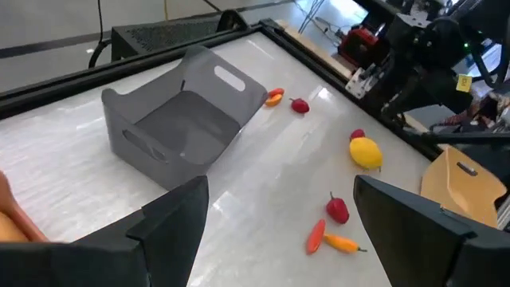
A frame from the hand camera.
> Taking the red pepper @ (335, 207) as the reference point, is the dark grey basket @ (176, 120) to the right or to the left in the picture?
left
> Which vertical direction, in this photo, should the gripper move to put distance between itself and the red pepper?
up
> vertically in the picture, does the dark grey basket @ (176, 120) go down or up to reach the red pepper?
down
